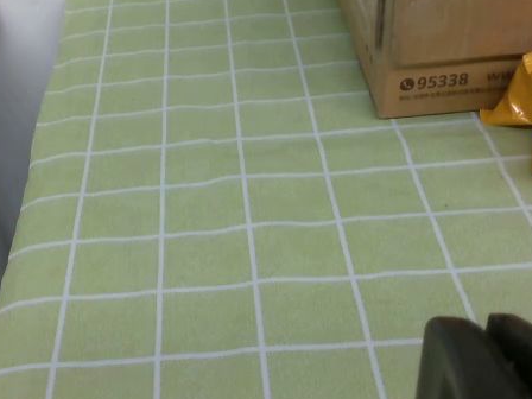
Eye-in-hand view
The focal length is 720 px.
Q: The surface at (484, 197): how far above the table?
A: 0 mm
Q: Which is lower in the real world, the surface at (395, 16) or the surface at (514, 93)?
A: the surface at (514, 93)
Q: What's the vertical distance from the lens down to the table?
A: 271 mm
